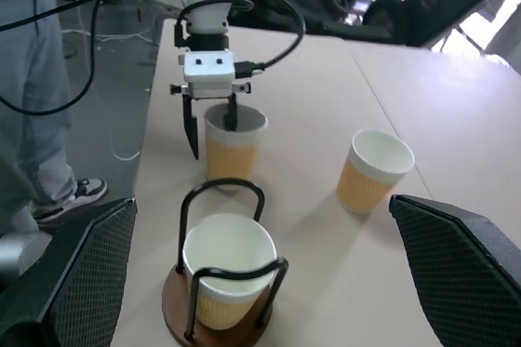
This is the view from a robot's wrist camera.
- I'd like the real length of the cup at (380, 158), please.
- Approximately 0.105 m.
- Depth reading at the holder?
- Approximately 0.318 m.
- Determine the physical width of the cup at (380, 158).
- Approximately 0.061 m.
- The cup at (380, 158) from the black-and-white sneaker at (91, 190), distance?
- Approximately 1.053 m.
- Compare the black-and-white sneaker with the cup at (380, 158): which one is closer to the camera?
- The cup.
